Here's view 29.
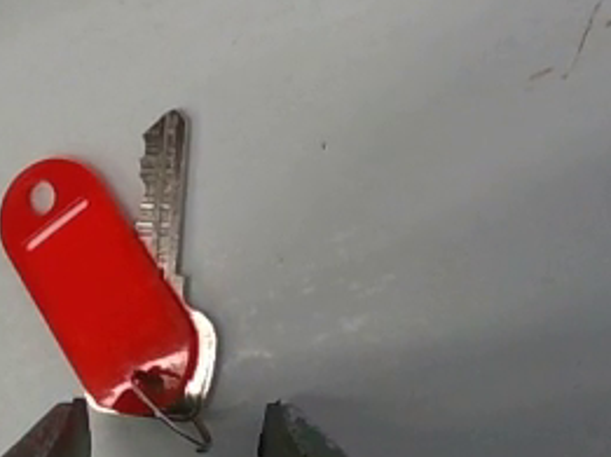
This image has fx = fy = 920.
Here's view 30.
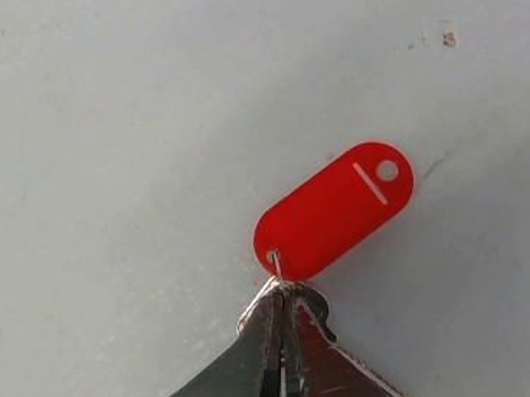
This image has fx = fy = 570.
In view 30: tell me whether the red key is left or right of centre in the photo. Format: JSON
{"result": "right"}
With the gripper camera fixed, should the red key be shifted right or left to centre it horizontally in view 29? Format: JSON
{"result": "right"}
